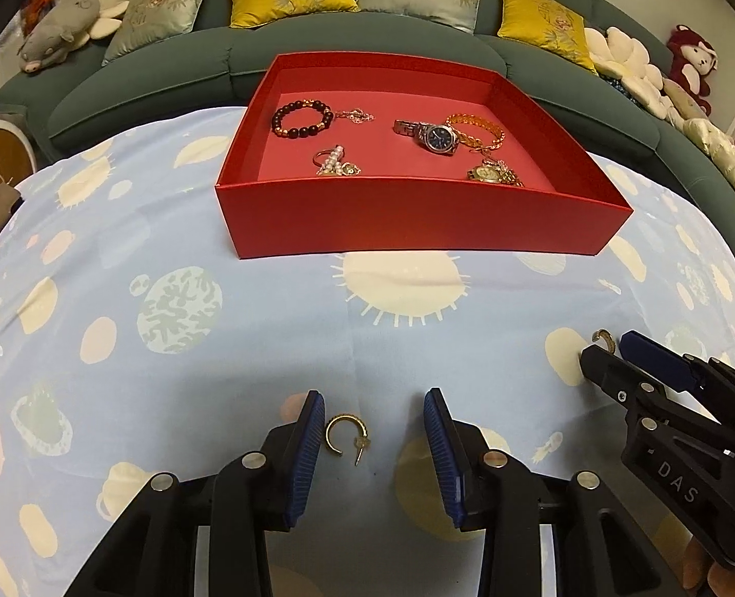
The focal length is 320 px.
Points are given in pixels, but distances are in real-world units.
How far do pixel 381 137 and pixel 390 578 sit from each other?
28.1 centimetres

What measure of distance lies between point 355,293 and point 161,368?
101 millimetres

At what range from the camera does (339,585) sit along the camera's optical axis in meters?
0.082

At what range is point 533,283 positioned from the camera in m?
0.167

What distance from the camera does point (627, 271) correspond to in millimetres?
185

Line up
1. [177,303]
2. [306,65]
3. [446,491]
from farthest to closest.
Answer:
[306,65] → [177,303] → [446,491]

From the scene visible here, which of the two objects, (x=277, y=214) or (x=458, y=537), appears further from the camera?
(x=277, y=214)

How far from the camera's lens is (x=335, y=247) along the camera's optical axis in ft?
0.530

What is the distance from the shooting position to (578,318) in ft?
0.514

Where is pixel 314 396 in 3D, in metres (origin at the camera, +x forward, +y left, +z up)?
(0.114, 0.020, -0.036)

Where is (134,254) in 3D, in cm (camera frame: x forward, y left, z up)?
(15.8, 14.5, 3.0)

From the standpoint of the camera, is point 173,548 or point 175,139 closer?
point 173,548

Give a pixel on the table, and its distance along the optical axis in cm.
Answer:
[179, 377], 12.3 cm

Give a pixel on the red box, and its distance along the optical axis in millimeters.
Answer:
(415, 218), 149 millimeters

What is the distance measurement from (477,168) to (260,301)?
16.8 cm

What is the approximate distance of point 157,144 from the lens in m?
0.227

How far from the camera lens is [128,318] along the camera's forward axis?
13.5 centimetres

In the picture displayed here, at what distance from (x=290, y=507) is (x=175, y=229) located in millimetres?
174

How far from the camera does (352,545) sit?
0.092 metres
